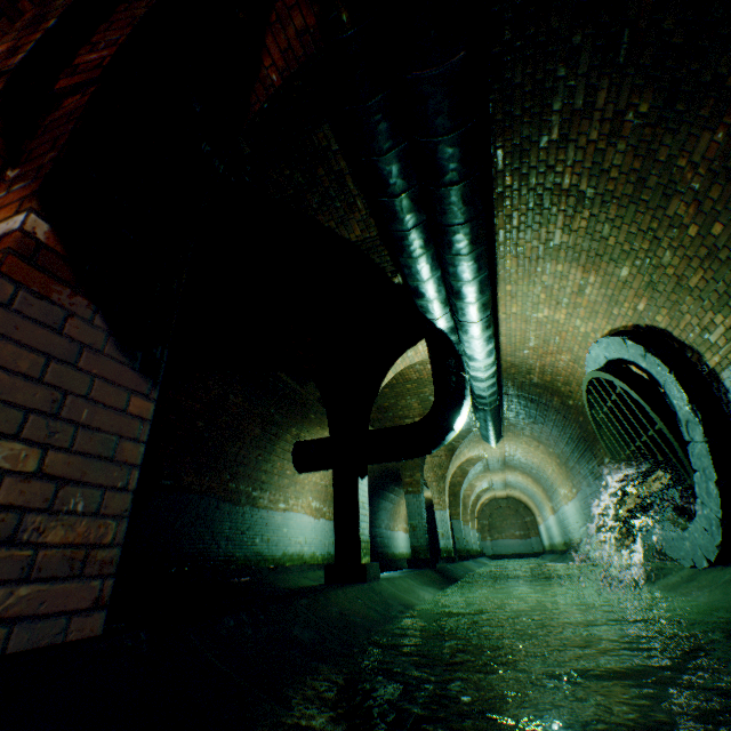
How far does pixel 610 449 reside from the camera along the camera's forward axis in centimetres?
673

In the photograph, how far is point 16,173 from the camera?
1.47 m

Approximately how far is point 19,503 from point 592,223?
5.63 m

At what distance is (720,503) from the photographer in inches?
158

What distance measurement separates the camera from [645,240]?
13.8 ft

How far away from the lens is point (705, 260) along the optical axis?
12.1ft

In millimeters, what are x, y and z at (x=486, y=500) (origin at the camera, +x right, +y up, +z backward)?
(10081, -11323, -30578)

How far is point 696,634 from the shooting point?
9.14ft

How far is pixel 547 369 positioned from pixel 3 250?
905 centimetres

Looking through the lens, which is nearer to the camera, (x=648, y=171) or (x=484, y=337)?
(x=648, y=171)

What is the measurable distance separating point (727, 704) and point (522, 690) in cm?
101

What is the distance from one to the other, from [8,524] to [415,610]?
4.43m

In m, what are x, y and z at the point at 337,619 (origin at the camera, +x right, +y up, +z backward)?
(-0.24, -2.20, -3.17)

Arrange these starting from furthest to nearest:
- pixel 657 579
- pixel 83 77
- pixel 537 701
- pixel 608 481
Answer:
pixel 608 481 → pixel 657 579 → pixel 537 701 → pixel 83 77

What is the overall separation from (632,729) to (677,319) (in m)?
4.34

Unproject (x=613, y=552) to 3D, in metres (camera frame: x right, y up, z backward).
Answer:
(6.22, -4.68, -9.16)

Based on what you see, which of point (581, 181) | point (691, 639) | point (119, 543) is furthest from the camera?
point (581, 181)

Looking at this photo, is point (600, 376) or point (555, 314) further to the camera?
point (555, 314)

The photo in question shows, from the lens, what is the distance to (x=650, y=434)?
17.0 feet

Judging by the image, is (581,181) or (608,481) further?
(608,481)

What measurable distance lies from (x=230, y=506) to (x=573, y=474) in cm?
1076

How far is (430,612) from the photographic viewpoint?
4.32 m

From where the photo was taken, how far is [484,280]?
15.9 feet
